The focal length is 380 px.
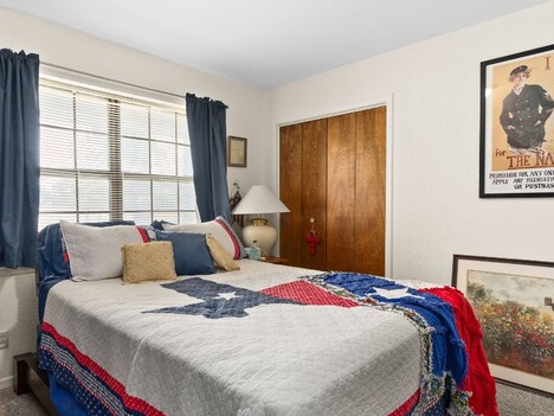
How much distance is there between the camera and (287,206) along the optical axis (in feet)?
13.7

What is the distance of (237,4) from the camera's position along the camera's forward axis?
251 centimetres

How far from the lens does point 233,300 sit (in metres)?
1.85

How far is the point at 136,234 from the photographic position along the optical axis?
2.60 metres

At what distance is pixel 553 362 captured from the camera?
8.30ft

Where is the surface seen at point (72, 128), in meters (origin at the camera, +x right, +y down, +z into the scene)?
(-1.59, -0.61, 2.85)

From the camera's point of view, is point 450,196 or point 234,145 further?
point 234,145

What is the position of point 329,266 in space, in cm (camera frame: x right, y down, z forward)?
(52, 59, 380)

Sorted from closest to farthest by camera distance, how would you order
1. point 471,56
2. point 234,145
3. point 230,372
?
point 230,372, point 471,56, point 234,145

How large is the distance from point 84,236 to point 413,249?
8.33ft

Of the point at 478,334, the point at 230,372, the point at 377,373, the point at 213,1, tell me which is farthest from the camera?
the point at 213,1

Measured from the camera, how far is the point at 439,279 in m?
3.07

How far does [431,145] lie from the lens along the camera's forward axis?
3.12 meters

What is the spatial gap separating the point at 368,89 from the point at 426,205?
1.17 m

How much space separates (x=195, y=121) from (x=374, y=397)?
2.94 m

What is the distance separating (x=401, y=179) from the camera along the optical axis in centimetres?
329

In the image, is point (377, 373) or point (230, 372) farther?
point (377, 373)

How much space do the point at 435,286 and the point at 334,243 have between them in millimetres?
1598

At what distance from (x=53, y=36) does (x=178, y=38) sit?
90cm

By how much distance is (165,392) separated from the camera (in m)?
1.22

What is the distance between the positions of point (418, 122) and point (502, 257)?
1223mm

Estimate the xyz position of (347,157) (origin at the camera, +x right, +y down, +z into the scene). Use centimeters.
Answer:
(67, -48, 365)

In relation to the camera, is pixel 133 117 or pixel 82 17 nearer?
pixel 82 17
